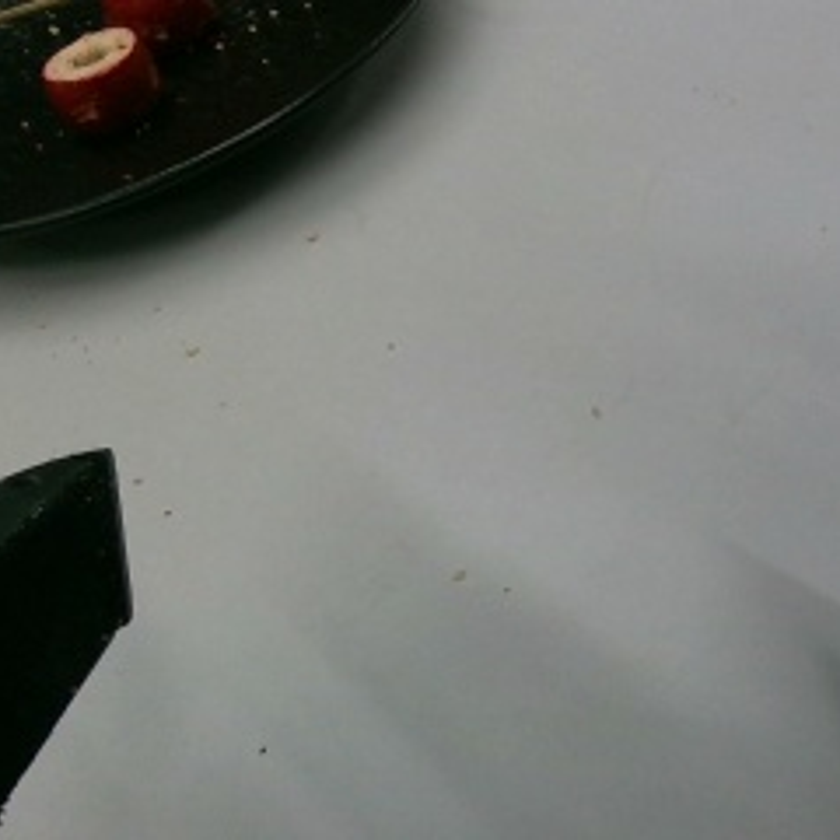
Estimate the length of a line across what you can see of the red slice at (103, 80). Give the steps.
Actual size ≈ 2.8 cm
Endpoints: (57, 108), (150, 52)
Size in pixels = sqrt((150 - 57)^2 + (108 - 52)^2) = 109 px
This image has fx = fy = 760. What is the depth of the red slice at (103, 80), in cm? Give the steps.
Depth = focal length * actual size / size in pixels = 760 * 2.8 / 109 = 19.5 cm
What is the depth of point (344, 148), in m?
0.198
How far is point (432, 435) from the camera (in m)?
0.140
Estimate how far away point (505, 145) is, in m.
0.186
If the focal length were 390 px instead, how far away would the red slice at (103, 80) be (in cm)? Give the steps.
Depth = focal length * actual size / size in pixels = 390 * 2.8 / 109 = 10.0 cm
